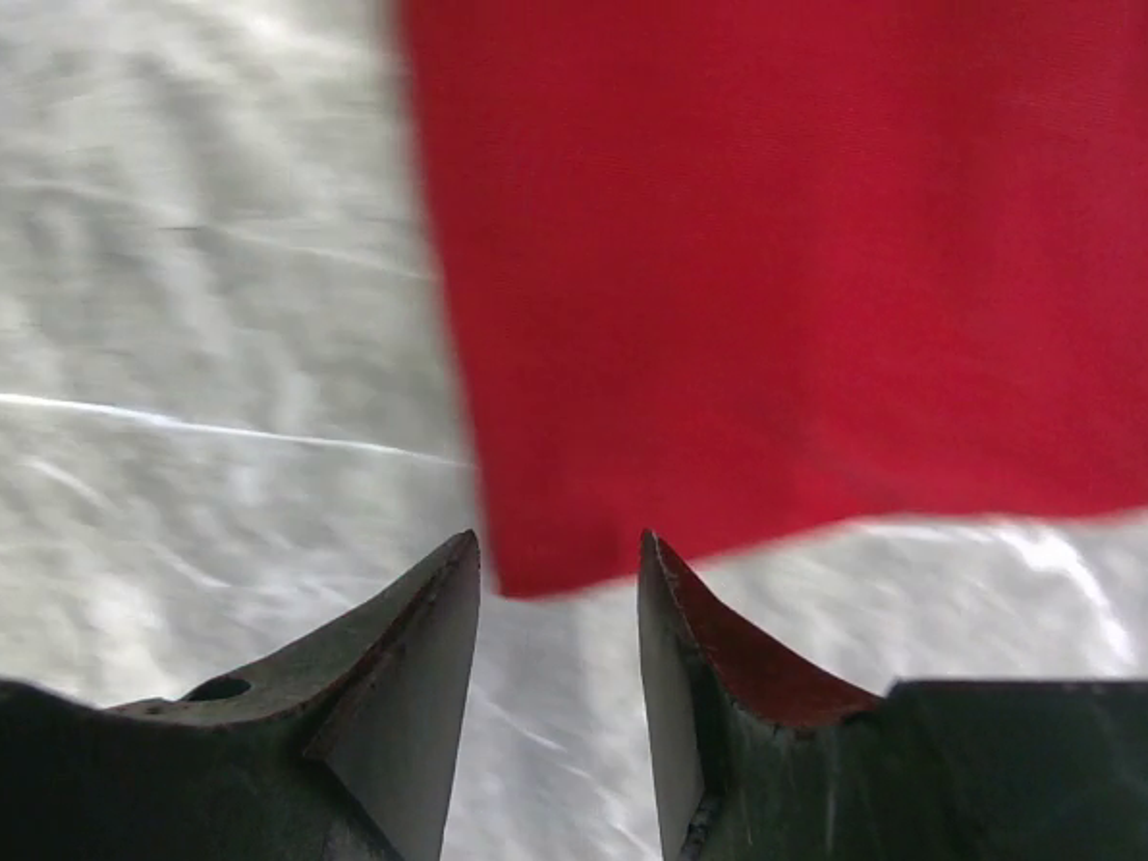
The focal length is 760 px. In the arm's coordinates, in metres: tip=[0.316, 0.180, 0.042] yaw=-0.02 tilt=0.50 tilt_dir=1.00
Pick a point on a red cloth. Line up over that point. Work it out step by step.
Red cloth: at (795, 265)
Spot straight below the gripper: (524, 482)
Offset right in the image ≈ 0.059 m
Offset up in the image ≈ 0.048 m
Image right, in the arm's axes = (cos(yaw), sin(yaw)) = (cos(-0.02), sin(-0.02)) = (1.000, -0.020)
Image up, in the arm's axes = (-sin(yaw), cos(yaw)) = (0.020, 1.000)
Move = offset right · image right + offset up · image up = 0.059 · (1.000, -0.020) + 0.048 · (0.020, 1.000) = (0.060, 0.047) m
Goal = tip + move = (0.316, 0.180) + (0.060, 0.047) = (0.376, 0.227) m
Length of the move = √(0.060² + 0.047²) = 0.076 m
Already lined up (within 0.02 m)? 0.076 ≥ 0.02, so no
